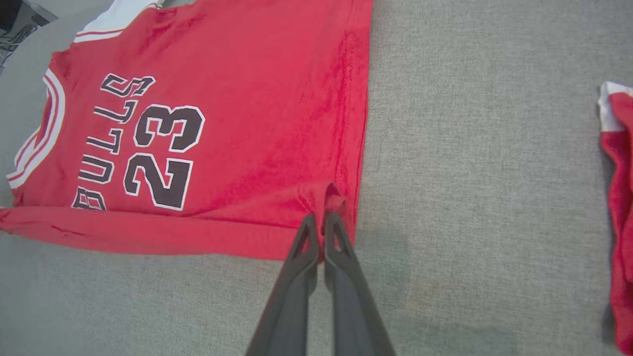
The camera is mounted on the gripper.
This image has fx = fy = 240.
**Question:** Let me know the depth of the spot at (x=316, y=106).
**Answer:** 17.8 cm

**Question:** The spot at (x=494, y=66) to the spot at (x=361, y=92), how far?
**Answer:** 9.0 cm

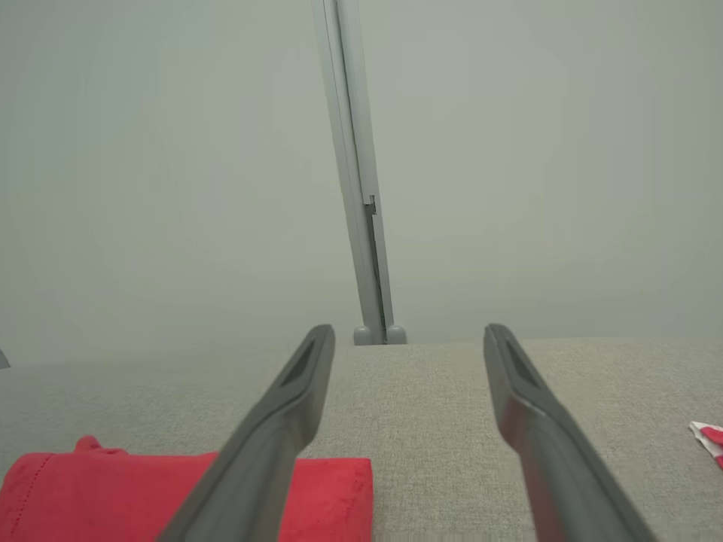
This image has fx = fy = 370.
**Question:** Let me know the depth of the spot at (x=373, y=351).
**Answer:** 42.7 cm

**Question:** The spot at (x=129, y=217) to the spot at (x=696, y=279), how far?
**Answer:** 109.0 cm

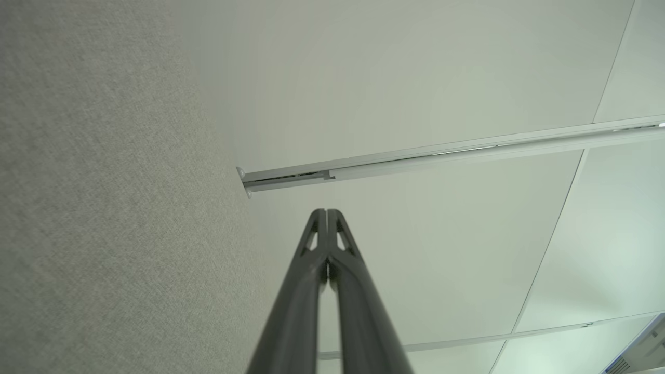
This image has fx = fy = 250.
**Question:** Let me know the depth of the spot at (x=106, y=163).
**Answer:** 16.4 cm

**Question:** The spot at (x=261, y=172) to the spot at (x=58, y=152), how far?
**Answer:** 62.4 cm

